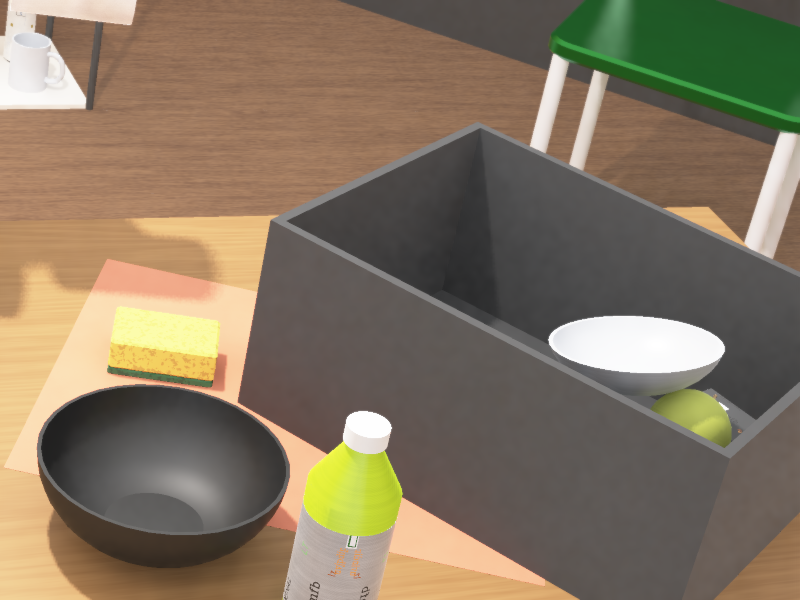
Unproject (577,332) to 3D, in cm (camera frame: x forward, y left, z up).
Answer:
(149.8, -13.8, -2.5)

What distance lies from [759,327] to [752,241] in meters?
1.509

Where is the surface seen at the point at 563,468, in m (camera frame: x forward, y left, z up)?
(1.391, -0.118, -0.122)

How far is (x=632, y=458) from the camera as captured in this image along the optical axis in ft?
4.442

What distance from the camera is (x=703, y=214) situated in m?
2.028

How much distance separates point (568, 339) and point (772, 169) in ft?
5.296

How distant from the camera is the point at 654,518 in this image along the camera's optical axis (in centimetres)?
136.0

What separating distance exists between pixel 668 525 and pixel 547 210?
16.03 inches

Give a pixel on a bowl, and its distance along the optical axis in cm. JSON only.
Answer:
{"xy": [637, 353], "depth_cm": 150.2}

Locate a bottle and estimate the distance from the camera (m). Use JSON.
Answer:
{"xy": [347, 517], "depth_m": 1.263}

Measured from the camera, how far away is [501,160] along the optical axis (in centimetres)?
169.1

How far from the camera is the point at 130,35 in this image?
12.756 feet

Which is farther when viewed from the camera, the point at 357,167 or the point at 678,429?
the point at 357,167

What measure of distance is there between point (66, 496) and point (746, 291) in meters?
0.606

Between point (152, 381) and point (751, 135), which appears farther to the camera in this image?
point (751, 135)

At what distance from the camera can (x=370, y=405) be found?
1.477 meters

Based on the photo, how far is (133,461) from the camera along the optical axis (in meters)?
1.437

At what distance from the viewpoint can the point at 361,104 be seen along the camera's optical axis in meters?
3.818

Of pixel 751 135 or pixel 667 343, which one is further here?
pixel 751 135
